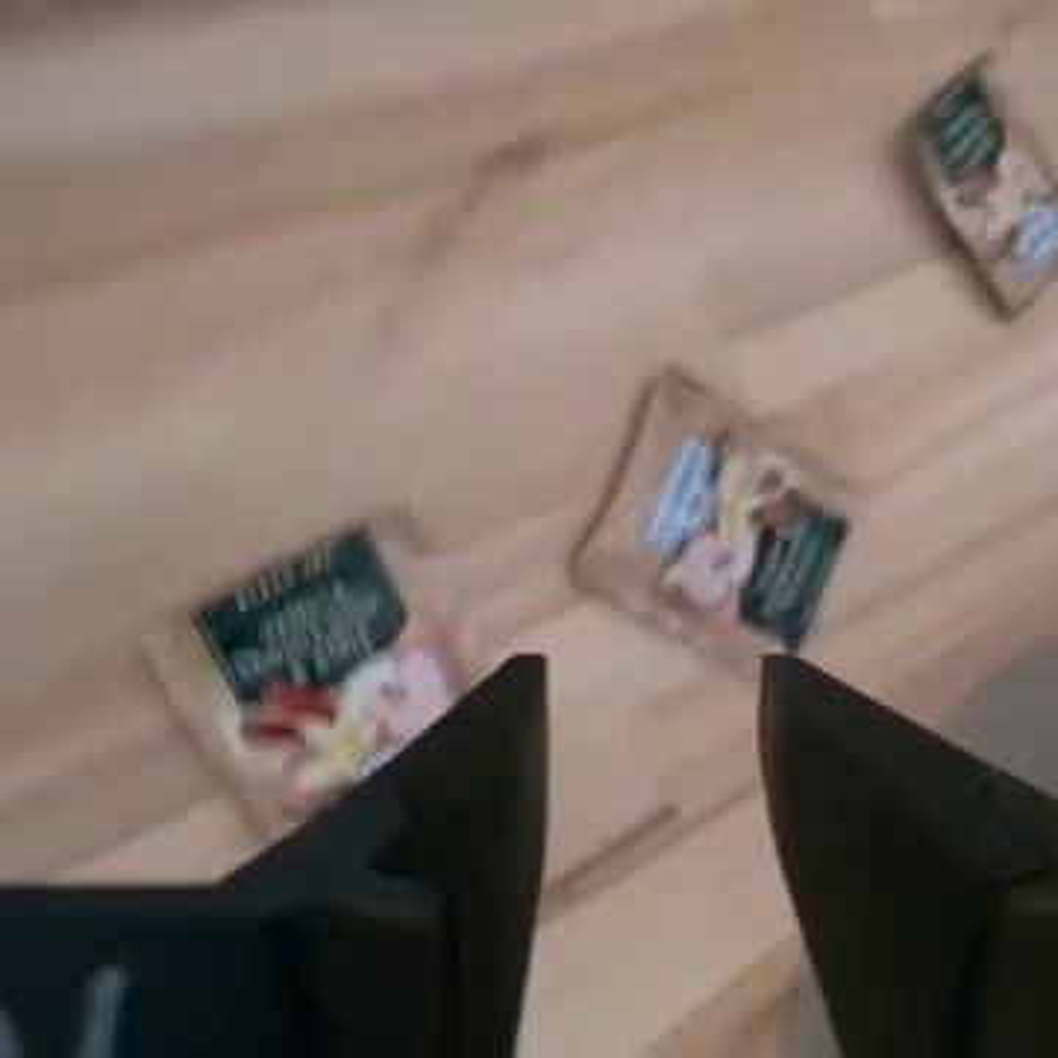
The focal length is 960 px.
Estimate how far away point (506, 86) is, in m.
0.25
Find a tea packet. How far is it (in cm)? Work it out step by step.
Pixel: (712, 548)
Edges: (668, 632), (769, 430)
Apparent span = √((769 - 668)² + (632 - 430)²) = 226 px
Actual span ≈ 6.6 cm
Depth = focal length × actual span / apparent span = 960 × 6.6 / 226 = 28.0 cm
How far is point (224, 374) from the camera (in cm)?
21.4
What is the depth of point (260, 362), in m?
0.22
